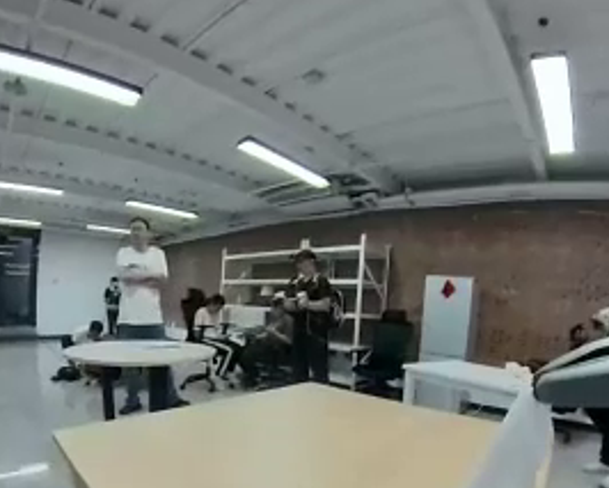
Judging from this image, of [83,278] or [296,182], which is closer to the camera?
[296,182]

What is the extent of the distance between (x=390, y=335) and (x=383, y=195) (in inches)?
77.49

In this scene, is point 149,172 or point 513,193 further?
point 149,172

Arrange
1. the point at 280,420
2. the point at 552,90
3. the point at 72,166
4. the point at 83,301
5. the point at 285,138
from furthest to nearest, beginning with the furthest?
the point at 83,301
the point at 72,166
the point at 285,138
the point at 552,90
the point at 280,420

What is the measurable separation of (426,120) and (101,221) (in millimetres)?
6211

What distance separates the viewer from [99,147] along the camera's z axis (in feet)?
13.46

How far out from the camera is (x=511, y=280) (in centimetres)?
365.0

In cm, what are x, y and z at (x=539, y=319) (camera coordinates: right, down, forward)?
(266.8, 74.2, 331.5)

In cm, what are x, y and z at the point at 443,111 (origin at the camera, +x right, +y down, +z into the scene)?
(121.4, -127.9, 308.4)

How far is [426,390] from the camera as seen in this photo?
3.35 meters

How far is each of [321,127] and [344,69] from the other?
3.321 ft

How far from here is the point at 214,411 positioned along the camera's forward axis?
1.00 meters

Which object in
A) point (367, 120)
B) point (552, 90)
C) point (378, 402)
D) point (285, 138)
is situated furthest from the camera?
point (285, 138)

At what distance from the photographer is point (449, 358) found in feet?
10.96

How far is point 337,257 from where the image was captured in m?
5.40

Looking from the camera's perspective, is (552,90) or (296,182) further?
(296,182)

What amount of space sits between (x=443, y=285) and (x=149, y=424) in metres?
3.38

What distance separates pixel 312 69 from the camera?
2858 millimetres

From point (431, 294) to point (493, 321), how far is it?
91.4cm

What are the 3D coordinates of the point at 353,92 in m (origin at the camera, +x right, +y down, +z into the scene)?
(0.397, -1.354, 3.101)

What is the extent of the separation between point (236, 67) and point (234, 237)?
185.82 inches

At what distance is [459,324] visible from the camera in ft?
11.04

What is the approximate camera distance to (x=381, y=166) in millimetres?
4543
